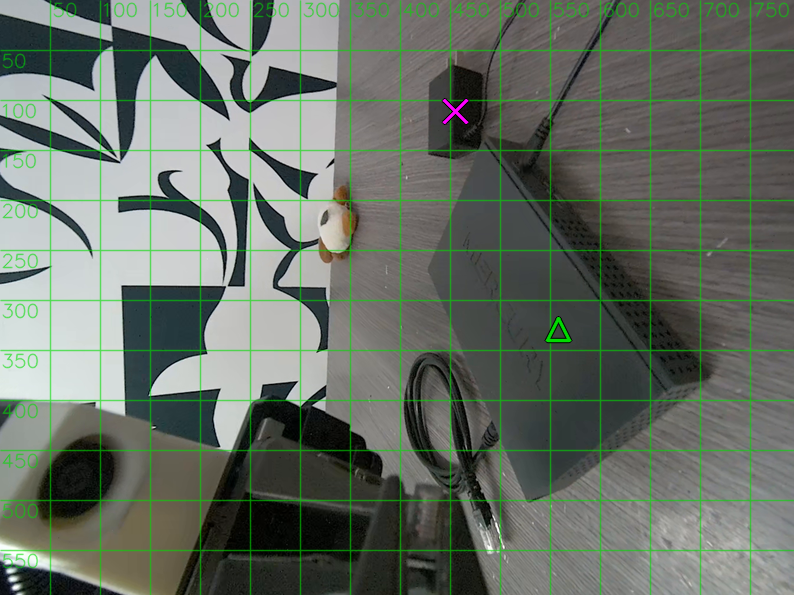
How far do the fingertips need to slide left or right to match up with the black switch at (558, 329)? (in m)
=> right: 0.06m
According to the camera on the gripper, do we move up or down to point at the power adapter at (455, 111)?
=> up
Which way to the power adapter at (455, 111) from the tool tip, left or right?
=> right
